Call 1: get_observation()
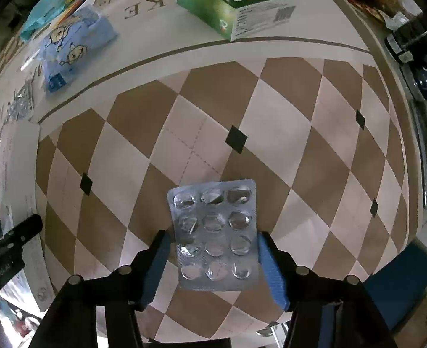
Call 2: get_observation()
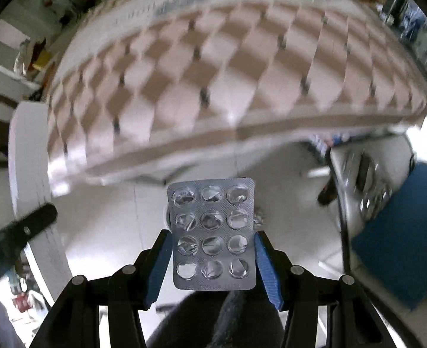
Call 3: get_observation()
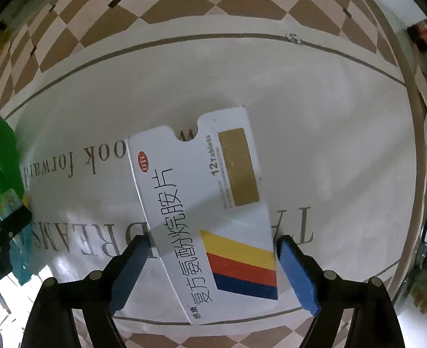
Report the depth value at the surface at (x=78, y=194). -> 11.0 cm
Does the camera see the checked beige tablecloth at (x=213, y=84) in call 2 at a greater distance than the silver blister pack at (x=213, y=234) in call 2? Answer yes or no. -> Yes
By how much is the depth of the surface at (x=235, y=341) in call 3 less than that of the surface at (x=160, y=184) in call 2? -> 76.1 cm
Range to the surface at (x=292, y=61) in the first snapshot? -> 13.3 cm
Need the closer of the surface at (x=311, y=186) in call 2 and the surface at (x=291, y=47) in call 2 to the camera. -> The surface at (x=291, y=47) in call 2
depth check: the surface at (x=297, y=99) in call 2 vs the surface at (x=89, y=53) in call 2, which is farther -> The surface at (x=89, y=53) in call 2
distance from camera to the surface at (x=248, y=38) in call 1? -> 13.3 cm
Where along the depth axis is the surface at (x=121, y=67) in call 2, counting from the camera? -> 22.3 cm
